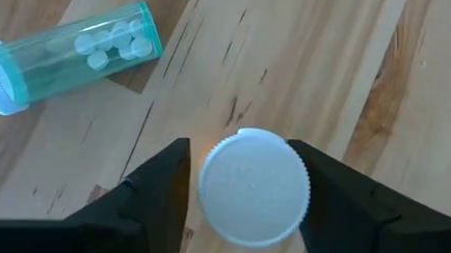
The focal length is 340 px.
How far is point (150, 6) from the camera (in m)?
0.144
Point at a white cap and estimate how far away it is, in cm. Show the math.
Position in the image: (253, 187)
Edges: (219, 143), (288, 235)
Apparent span = sqrt((288 - 219)^2 + (235 - 143)^2) = 115 px
Actual span ≈ 2.6 cm
Depth = focal length * actual span / apparent span = 340 * 2.6 / 115 = 7.7 cm
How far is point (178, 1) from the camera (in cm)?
14.5
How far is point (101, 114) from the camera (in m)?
0.138
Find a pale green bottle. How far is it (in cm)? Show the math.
Position in the image: (67, 55)
Edges: (54, 27), (77, 85)
Apparent span = sqrt((77 - 54)^2 + (85 - 27)^2) = 62 px
Actual span ≈ 2.5 cm
Depth = focal length * actual span / apparent span = 340 * 2.5 / 62 = 13.7 cm
